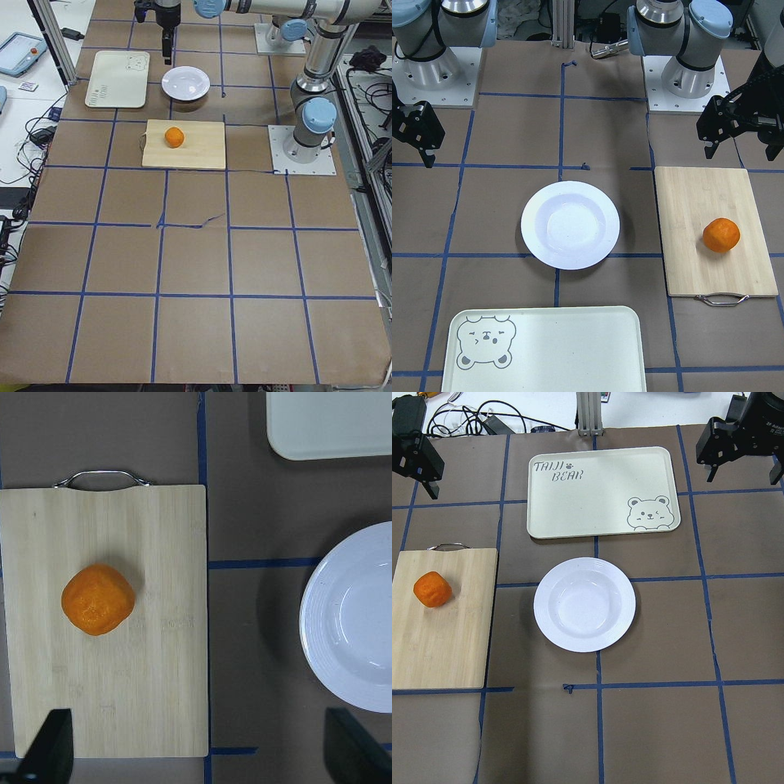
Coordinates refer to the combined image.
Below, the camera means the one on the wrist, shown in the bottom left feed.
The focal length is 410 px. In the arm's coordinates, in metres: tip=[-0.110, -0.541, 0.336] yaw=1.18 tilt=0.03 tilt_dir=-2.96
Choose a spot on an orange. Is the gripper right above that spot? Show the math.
Orange: pixel (99, 599)
Where the gripper would land: (180, 596)
Offset right in the image ≈ -0.084 m
Offset up in the image ≈ 0.007 m
Image right, in the arm's axes = (cos(yaw), sin(yaw)) = (cos(1.18), sin(1.18)) = (0.381, 0.925)
Image up, in the arm's axes = (-sin(yaw), cos(yaw)) = (-0.925, 0.381)
Move = offset right × image right + offset up × image up = -0.084 × (0.381, 0.925) + 0.007 × (-0.925, 0.381) = (-0.038, -0.075) m
New position = tip + move = (-0.110, -0.541) + (-0.038, -0.075) = (-0.148, -0.616) m
Length of the move = √((-0.038)² + (-0.075)²) = 0.084 m
Lined up (within 0.02 m)? 0.084 ≥ 0.02, so no
